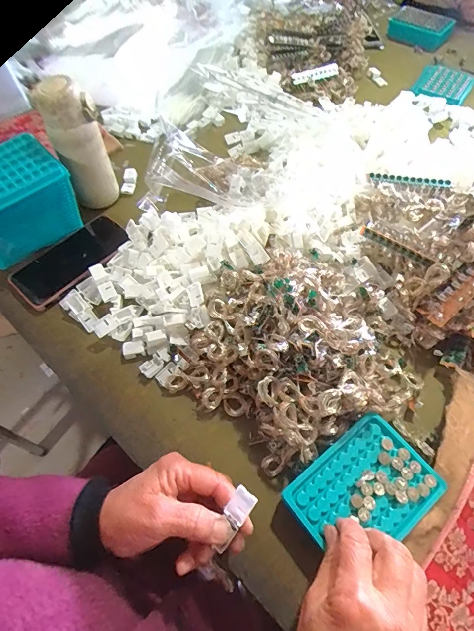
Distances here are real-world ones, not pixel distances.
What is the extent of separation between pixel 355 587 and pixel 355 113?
72.7 centimetres

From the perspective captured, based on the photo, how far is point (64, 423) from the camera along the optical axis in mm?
1105

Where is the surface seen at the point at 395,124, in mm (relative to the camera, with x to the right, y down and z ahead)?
(286, -345, 651)

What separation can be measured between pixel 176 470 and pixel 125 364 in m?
0.169

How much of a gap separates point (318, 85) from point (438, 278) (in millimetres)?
528

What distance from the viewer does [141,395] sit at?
16.71 inches

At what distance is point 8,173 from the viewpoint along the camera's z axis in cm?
46.7

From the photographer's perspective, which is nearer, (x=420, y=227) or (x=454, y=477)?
(x=454, y=477)

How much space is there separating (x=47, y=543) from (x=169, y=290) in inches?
11.23

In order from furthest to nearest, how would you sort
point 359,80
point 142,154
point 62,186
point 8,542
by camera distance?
point 359,80, point 142,154, point 62,186, point 8,542

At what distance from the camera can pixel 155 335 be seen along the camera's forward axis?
440 millimetres

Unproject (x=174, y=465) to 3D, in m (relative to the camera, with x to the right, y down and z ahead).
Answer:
(-0.055, 0.133, 0.318)

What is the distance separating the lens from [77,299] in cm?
46.8

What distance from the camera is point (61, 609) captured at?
25.1cm

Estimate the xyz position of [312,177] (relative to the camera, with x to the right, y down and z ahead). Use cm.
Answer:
(10.8, -19.9, 51.9)

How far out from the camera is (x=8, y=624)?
0.218 metres

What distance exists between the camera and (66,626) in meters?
0.249

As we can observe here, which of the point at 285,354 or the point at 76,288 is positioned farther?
the point at 76,288

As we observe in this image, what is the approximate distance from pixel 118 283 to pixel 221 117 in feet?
1.360

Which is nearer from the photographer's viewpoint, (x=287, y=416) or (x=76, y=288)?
(x=287, y=416)

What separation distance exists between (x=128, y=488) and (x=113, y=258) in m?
0.306

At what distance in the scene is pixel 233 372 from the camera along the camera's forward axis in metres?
0.422

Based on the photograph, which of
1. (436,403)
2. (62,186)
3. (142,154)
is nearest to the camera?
(436,403)
